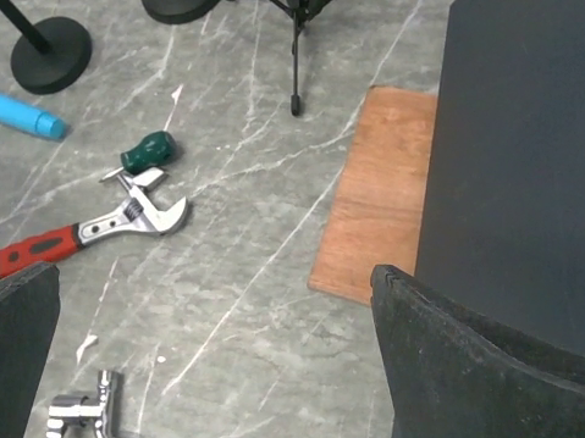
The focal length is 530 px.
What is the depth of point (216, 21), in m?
0.638
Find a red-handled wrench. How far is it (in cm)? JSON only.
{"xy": [137, 219], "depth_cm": 55.8}
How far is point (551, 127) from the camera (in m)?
0.329
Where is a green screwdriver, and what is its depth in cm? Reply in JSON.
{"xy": [152, 153], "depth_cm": 56.5}
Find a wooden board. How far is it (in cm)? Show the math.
Location: (371, 234)
Opposite edges: (353, 300), (417, 93)
Size in pixels = sqrt((417 - 353)^2 + (300 - 93)^2) = 217 px
Real size: about 21.7 cm
Depth = focal length * real size / size in pixels = 530 * 21.7 / 217 = 53.0 cm
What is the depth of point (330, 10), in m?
0.605
